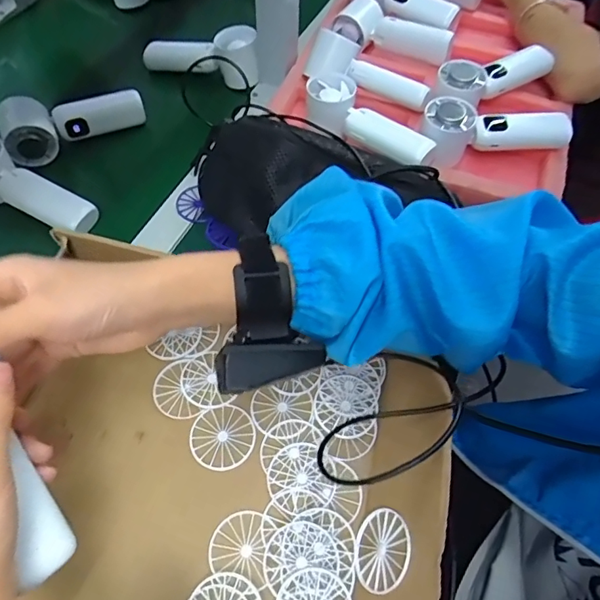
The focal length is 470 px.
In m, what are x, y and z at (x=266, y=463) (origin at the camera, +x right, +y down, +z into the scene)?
(-0.025, 0.125, 0.364)

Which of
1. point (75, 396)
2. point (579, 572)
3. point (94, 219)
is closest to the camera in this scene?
point (579, 572)

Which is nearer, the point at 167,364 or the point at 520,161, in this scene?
the point at 167,364

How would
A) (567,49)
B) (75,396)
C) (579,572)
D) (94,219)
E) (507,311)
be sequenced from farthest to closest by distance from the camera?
(567,49), (94,219), (75,396), (579,572), (507,311)

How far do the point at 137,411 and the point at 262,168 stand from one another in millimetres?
240

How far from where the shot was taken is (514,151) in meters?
0.53

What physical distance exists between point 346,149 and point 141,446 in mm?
321

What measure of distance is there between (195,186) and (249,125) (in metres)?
0.10

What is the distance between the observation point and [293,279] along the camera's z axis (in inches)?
11.75

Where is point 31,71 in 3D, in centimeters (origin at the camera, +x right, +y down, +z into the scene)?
(-45.0, -38.2, 79.5)

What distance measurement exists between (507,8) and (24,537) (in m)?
0.82

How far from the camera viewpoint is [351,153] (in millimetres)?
453

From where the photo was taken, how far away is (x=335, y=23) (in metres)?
0.61

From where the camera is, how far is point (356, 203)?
11.76 inches

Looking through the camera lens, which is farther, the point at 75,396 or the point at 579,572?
the point at 75,396

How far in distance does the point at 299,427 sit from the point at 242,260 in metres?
0.15

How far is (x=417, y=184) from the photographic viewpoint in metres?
0.45

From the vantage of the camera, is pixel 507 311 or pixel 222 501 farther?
pixel 222 501

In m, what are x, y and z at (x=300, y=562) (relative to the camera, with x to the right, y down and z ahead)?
(0.000, 0.180, 0.327)

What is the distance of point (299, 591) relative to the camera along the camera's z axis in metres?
0.32

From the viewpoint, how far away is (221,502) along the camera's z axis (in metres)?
0.35

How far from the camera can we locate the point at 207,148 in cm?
52.6

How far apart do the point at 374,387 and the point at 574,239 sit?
0.620ft
